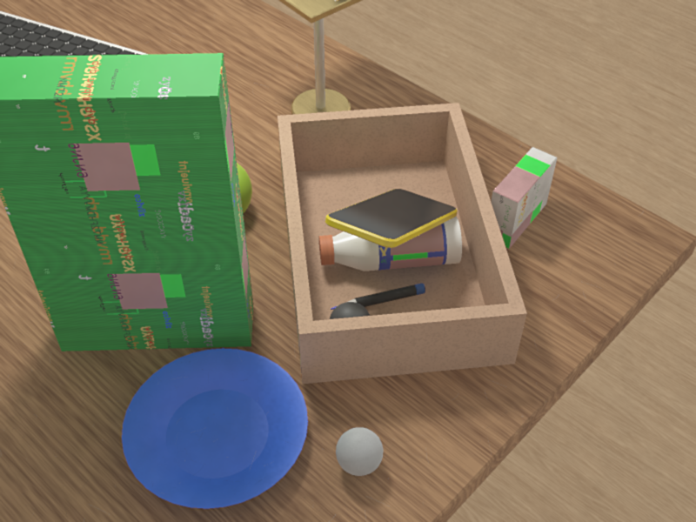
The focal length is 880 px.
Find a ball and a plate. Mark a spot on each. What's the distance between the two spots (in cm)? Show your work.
Ball: at (359, 451), depth ~ 72.5 cm
Plate: at (214, 428), depth ~ 77.8 cm
Offset in the image plane ~ 12.7 cm
Depth offset = 77.8 - 72.5 = 5.3 cm
Distance = sqrt(offset in the image plane**2 + depth offset**2) = sqrt(12.7**2 + 5.3**2) = 13.8 cm
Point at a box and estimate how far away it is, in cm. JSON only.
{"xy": [523, 194], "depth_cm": 88.7}
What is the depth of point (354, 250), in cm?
87.3
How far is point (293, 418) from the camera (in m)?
0.773
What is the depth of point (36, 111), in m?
0.630
